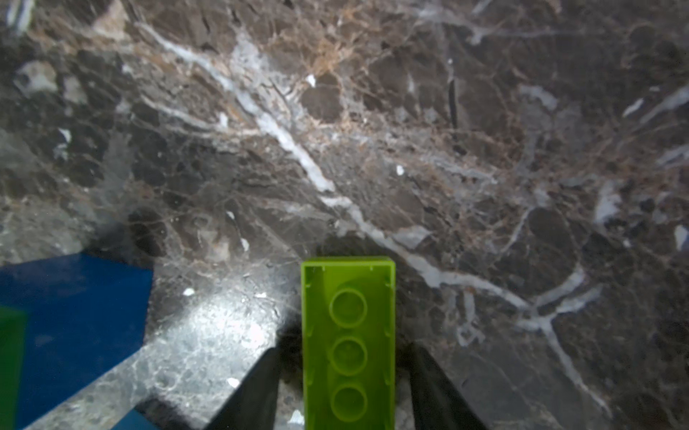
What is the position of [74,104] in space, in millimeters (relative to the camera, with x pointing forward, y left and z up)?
(95, 105, 43)

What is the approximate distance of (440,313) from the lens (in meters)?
0.10

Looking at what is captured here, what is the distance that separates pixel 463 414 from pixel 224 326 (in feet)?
0.29

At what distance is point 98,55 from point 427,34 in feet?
0.42

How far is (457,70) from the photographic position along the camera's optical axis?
0.09 meters

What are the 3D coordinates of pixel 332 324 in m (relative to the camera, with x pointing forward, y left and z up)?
(0.086, 0.003, -0.034)

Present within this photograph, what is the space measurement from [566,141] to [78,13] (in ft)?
0.63

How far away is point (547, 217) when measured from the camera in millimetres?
94

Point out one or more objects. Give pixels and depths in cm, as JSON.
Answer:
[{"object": "lime brick", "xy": [348, 335], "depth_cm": 8.5}]

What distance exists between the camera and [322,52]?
0.09 metres

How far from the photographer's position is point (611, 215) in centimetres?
9.3

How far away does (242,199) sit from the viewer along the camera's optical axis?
0.313 ft

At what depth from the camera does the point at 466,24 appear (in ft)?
0.30

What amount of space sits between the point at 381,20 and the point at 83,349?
0.480 ft

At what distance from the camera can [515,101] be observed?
3.60 inches
